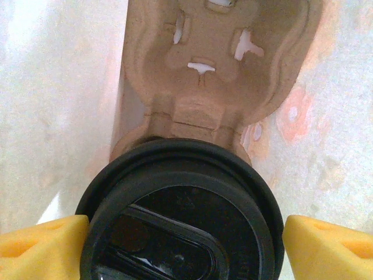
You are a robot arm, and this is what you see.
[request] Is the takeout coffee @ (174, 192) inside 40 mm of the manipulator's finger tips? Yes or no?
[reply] Yes.
